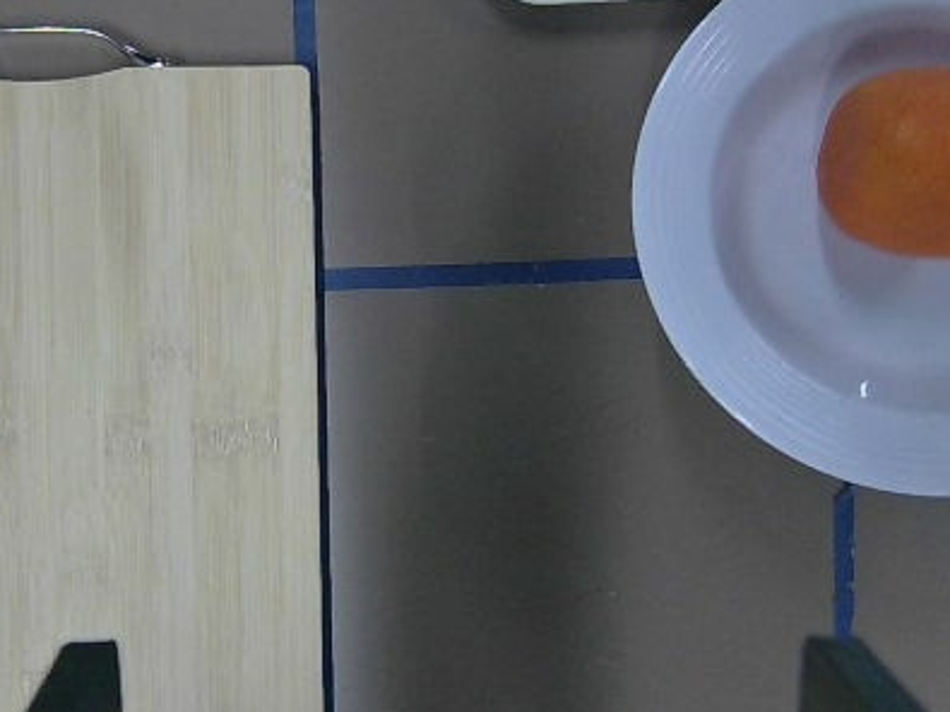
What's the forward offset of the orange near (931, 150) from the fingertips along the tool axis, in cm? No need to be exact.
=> The orange near (931, 150): 28 cm.
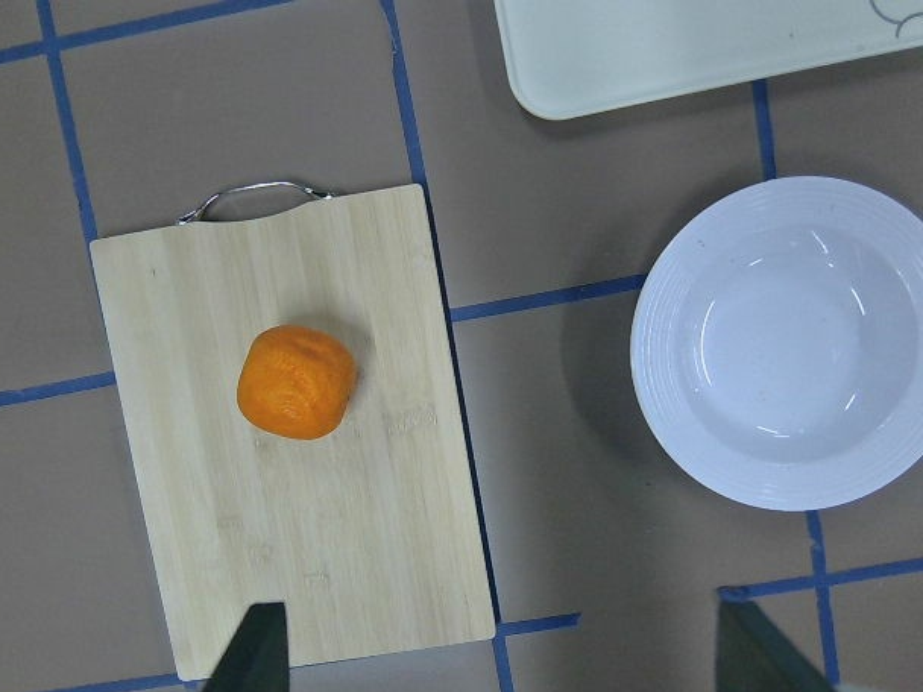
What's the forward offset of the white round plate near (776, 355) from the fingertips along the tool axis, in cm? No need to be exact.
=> The white round plate near (776, 355): 34 cm.
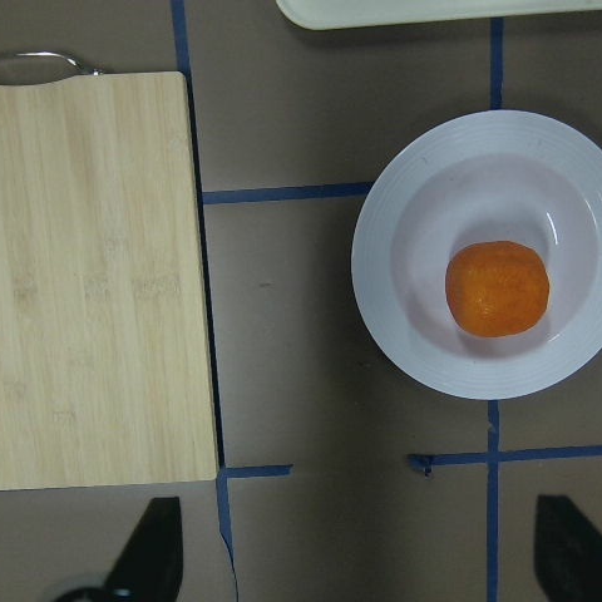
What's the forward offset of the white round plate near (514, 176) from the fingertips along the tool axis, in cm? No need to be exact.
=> The white round plate near (514, 176): 30 cm.
